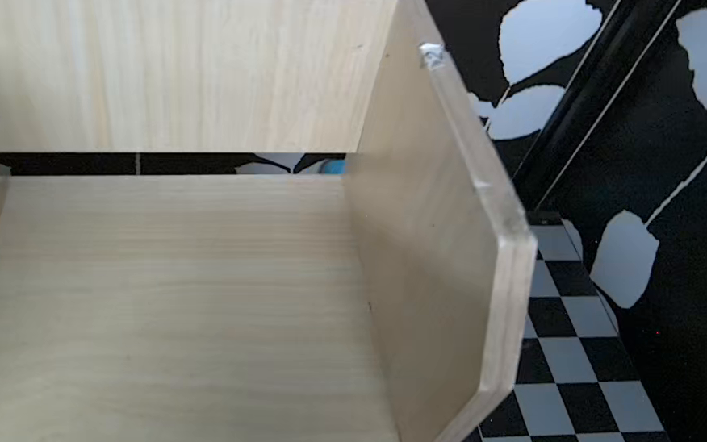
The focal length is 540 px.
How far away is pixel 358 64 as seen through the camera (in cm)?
24.6

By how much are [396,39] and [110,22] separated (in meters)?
0.122

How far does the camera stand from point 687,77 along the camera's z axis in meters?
0.507

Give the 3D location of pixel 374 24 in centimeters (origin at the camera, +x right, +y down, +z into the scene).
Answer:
(0.8, -8.0, 23.4)

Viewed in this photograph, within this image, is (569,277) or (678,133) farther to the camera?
(569,277)

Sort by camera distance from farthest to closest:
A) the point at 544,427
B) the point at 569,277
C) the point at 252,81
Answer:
the point at 569,277, the point at 544,427, the point at 252,81

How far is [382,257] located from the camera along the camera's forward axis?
0.246 metres

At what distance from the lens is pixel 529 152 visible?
67.6 cm

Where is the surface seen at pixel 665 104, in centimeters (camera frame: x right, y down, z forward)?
(27.0, -10.0, 52.8)

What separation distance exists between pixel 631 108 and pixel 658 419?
0.852 feet

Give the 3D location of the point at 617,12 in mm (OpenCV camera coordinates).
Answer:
(238, -182, 536)

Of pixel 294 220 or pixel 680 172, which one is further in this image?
pixel 680 172

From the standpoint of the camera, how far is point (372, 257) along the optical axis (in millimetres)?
258

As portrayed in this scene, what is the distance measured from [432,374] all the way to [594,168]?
481 millimetres

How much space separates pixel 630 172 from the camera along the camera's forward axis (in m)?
0.570

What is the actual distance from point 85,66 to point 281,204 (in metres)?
0.119

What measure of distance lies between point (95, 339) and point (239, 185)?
0.109 metres

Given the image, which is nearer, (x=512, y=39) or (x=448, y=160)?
(x=448, y=160)

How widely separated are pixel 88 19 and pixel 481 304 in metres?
0.184

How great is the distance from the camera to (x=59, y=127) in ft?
0.788

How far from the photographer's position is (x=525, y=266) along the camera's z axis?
0.161m

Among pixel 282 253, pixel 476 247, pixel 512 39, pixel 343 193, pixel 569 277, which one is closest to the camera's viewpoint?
pixel 476 247

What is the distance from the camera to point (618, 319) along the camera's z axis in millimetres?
599
